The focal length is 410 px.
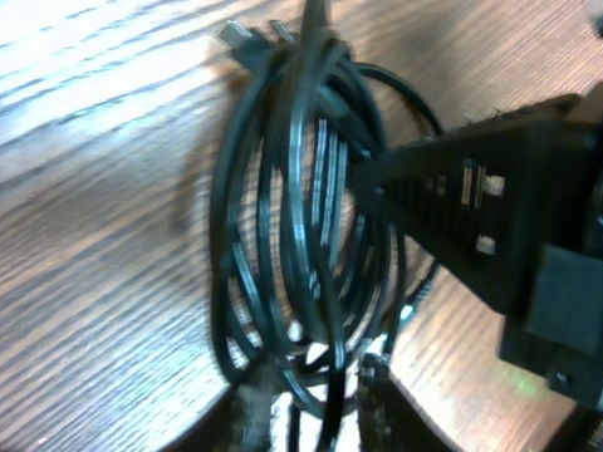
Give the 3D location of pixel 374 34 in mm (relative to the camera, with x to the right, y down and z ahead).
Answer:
(32, -83, 174)

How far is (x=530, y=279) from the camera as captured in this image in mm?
119

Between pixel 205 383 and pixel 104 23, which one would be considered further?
pixel 205 383

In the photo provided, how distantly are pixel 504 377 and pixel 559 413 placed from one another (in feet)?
0.27

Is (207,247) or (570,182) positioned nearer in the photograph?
(570,182)

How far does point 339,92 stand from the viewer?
142 millimetres

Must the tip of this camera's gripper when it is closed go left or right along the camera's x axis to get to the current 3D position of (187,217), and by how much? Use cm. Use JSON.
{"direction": "left", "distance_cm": 4.5}

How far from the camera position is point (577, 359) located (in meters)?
0.10

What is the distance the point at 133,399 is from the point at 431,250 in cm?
12.3

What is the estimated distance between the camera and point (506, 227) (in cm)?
11.9

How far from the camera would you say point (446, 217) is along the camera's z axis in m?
0.14

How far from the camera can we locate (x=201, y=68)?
0.14 meters

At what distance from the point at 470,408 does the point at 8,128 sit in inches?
10.24

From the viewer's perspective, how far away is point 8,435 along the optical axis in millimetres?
135

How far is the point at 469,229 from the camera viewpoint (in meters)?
0.14

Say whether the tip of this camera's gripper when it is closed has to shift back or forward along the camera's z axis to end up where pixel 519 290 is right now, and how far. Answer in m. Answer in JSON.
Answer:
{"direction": "forward", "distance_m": 0.027}

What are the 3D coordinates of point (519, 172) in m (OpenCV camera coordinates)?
(0.062, -0.015, 0.112)

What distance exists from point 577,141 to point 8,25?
0.525ft

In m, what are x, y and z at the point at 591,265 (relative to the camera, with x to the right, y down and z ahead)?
(0.064, 0.009, 0.087)

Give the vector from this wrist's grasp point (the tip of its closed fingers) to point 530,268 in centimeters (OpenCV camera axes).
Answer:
(6.5, -2.1, 2.3)

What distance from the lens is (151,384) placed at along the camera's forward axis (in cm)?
15.3

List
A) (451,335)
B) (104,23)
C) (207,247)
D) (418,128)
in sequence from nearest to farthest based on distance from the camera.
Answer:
(104,23) < (207,247) < (418,128) < (451,335)

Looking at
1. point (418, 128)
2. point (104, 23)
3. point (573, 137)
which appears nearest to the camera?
point (573, 137)

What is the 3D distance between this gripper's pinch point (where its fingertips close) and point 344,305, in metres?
0.09

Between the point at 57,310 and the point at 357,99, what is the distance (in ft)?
0.41

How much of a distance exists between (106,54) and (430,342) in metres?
0.20

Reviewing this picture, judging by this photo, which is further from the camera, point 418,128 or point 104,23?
point 418,128
